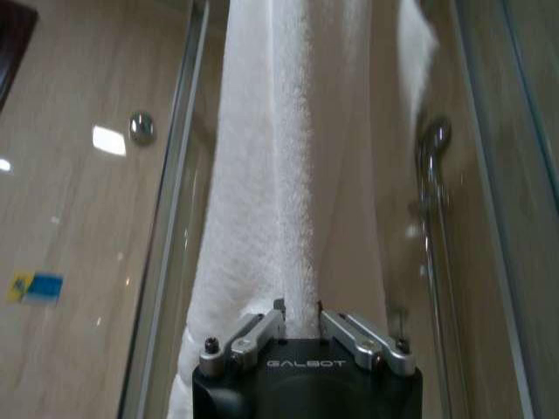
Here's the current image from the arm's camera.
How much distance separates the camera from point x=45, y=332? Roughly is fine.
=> 36 inches
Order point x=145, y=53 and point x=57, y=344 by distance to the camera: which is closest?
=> point x=57, y=344
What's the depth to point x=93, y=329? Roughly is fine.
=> 38 inches
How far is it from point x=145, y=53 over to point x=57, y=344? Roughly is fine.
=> 36 inches
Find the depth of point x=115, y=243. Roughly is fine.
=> 41 inches
